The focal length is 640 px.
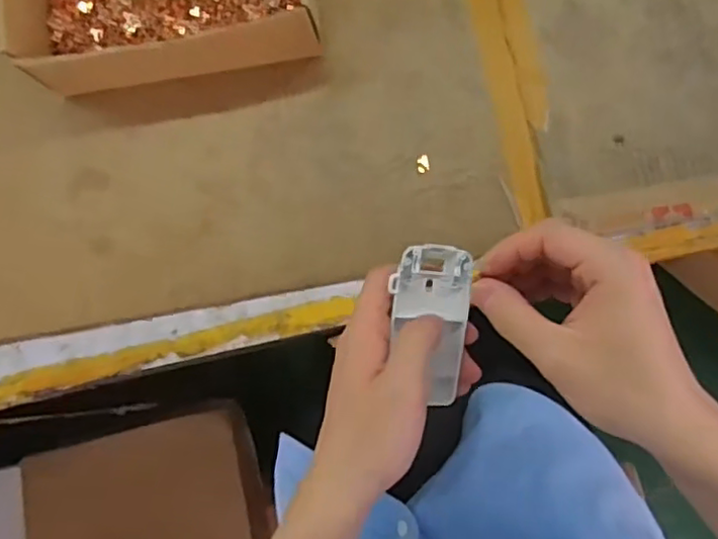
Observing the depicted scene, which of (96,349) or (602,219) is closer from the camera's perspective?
(602,219)

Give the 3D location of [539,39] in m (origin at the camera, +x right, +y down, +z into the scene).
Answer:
(0.140, -0.178, 0.469)

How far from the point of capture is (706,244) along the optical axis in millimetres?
439

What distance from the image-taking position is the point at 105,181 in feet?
1.67

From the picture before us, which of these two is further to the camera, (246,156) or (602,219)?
(246,156)

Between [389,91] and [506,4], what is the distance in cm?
11.4

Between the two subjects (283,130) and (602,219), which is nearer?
(602,219)

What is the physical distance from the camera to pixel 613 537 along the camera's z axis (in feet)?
1.50

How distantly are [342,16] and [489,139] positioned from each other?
0.503 ft

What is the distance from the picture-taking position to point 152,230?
1.634ft

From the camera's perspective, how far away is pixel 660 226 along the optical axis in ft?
1.46

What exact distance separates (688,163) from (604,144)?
6.4 cm

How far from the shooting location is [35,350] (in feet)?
1.64

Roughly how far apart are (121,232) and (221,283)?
8.9 cm

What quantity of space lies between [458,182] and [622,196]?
0.12 meters

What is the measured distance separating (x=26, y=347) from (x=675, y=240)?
0.48m

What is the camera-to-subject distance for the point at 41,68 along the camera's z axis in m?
0.46

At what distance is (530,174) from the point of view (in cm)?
45.8

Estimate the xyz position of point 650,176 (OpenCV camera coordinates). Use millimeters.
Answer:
(217, -69, 447)

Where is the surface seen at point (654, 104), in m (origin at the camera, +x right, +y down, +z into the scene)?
(0.225, -0.126, 0.454)

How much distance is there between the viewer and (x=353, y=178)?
478 mm
